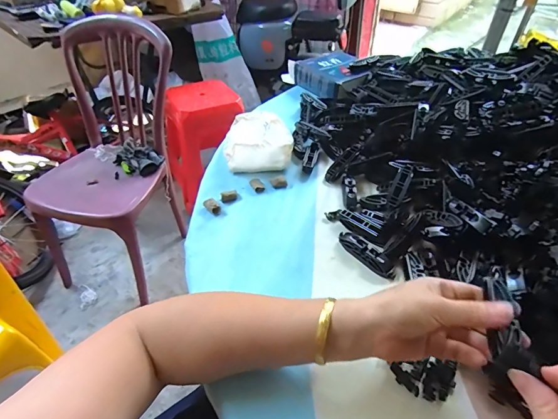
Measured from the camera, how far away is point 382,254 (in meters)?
0.421

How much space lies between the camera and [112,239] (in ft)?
5.241

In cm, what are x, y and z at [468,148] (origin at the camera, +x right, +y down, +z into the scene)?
(27.1, -8.8, 50.6)

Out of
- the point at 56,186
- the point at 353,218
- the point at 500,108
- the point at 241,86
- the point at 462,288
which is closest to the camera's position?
the point at 462,288

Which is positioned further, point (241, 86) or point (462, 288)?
point (241, 86)

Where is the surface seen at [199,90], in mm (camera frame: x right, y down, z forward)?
(-371, -555, 1651)

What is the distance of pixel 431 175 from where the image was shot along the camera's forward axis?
515 mm

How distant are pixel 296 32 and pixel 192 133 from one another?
1171 millimetres

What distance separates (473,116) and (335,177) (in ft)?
0.713

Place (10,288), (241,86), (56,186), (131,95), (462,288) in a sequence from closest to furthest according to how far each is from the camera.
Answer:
(462,288) < (10,288) < (56,186) < (131,95) < (241,86)

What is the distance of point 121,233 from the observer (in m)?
1.127

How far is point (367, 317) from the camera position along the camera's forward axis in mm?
282

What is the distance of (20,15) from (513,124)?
191.5cm

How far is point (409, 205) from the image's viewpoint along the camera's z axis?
50.3 centimetres

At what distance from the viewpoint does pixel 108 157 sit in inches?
52.97

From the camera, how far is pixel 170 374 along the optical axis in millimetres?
304

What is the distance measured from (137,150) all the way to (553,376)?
1279mm

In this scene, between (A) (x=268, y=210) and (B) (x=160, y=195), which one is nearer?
(A) (x=268, y=210)

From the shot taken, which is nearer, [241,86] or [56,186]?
[56,186]

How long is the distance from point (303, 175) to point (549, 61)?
419 millimetres

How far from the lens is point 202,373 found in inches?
12.10

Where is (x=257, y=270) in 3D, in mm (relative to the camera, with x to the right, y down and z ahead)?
(-25, 71, 416)

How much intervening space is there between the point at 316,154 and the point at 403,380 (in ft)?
1.178
